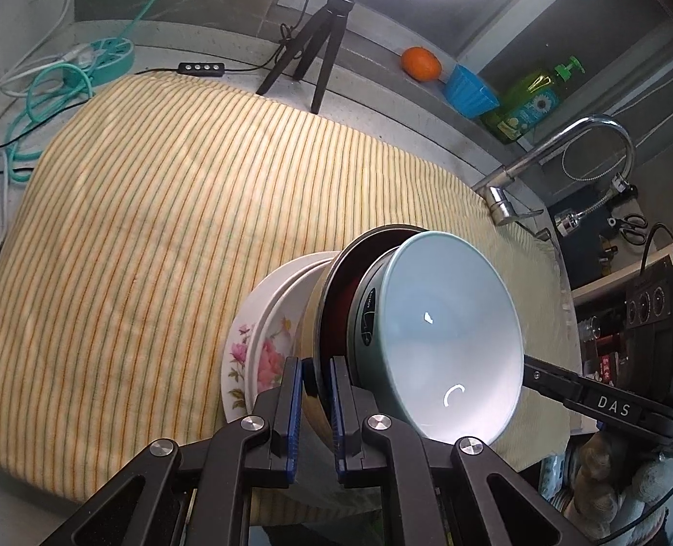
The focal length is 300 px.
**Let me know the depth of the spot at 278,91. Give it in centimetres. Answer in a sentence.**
The z-distance from the camera to the spot at 278,91 is 38.8 cm.

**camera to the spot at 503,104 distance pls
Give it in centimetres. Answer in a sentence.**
In this image, the depth of the spot at 503,104 is roughly 48.5 cm.

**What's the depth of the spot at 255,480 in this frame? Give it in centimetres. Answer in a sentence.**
Relative to the camera, the spot at 255,480 sits at a depth of 6.1 cm.

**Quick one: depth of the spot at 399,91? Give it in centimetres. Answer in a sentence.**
The distance from the camera to the spot at 399,91 is 45.2 cm.

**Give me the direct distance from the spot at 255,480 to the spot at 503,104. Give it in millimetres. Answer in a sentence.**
In the real scene, the spot at 255,480 and the spot at 503,104 are separated by 703 mm, point to point.

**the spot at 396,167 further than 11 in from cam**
Yes.

